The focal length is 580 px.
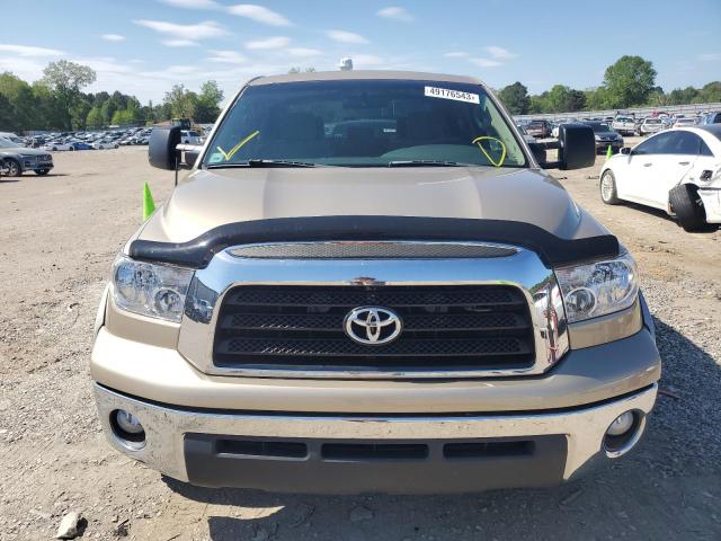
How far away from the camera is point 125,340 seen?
216 cm

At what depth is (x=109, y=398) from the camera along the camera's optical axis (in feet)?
6.96

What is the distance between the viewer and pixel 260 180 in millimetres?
2639

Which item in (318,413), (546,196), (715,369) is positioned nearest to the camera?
(318,413)

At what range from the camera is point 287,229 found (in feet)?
6.50

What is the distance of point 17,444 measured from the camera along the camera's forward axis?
10.5ft

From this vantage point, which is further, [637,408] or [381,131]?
[381,131]

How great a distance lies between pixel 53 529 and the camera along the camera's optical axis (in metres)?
2.52

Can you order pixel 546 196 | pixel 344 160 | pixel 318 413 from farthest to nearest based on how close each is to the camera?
pixel 344 160 > pixel 546 196 > pixel 318 413

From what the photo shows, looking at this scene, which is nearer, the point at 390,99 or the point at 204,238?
the point at 204,238

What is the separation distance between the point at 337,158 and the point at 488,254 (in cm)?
146

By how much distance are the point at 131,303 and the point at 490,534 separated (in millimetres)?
1748

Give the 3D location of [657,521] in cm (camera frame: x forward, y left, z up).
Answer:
(252, -129, -109)

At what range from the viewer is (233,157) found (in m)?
3.31

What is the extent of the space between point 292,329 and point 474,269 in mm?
653

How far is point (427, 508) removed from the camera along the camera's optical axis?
263 cm

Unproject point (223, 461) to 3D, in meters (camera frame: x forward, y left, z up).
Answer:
(1.99, 0.47, -0.65)

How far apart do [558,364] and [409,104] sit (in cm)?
220

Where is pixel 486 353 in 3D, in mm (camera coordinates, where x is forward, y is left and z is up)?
(2018, -435, -287)

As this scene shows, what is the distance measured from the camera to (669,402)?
11.7ft

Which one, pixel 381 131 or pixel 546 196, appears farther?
pixel 381 131

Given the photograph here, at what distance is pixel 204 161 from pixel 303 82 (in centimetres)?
95

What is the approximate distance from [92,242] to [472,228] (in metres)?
8.28
